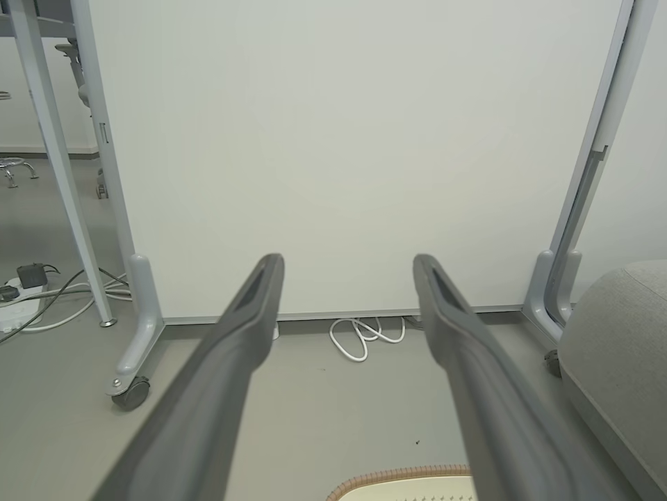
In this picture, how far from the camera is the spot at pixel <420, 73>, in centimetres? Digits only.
61.7
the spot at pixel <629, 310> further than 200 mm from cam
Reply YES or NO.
YES
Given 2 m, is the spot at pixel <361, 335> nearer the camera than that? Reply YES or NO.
YES
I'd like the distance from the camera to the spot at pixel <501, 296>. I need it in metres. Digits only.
0.864
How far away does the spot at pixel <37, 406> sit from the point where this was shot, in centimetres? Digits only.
69.7
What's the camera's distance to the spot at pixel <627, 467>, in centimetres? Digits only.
49.0
